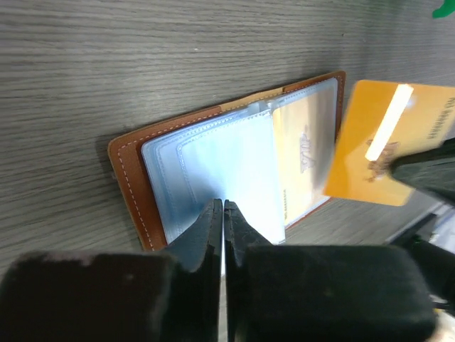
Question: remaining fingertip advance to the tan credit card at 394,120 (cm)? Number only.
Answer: 4.0

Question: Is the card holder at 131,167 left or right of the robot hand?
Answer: left

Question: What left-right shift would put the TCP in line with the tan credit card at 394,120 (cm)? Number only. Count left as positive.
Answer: -9.7

